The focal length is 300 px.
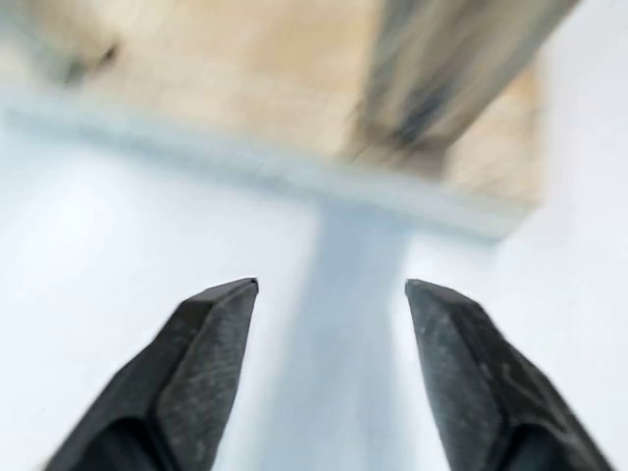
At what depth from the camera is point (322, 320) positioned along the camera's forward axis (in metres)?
0.118

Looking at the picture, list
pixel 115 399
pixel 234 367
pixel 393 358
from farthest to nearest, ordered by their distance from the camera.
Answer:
1. pixel 393 358
2. pixel 234 367
3. pixel 115 399

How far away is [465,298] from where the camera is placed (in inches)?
2.92

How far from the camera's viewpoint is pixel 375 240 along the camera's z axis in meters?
0.129

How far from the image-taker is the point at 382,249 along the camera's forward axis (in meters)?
0.127

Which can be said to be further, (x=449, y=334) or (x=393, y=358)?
(x=393, y=358)

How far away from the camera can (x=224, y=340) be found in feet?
0.239

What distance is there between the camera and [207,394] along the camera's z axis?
2.55 inches

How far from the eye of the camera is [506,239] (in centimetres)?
12.3

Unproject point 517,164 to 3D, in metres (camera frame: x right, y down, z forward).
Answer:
(0.082, -0.039, 0.125)

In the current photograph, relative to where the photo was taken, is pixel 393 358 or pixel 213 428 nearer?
pixel 213 428

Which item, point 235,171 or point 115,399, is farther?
point 235,171

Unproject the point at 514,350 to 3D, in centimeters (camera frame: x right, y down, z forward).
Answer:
(3.9, 1.9, 6.0)

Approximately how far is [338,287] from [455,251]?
0.051m

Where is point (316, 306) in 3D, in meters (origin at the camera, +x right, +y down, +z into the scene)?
(-0.002, 0.020, 0.120)

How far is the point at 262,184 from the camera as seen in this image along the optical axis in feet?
0.442

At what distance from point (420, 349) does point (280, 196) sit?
0.284 ft

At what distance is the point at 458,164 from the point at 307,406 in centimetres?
11.5

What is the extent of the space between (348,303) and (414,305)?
0.036 metres

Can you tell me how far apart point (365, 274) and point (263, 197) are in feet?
0.187

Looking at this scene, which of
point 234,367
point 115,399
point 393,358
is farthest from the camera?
point 393,358

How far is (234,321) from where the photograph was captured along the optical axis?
0.079 m

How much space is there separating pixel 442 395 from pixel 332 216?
8.3 centimetres
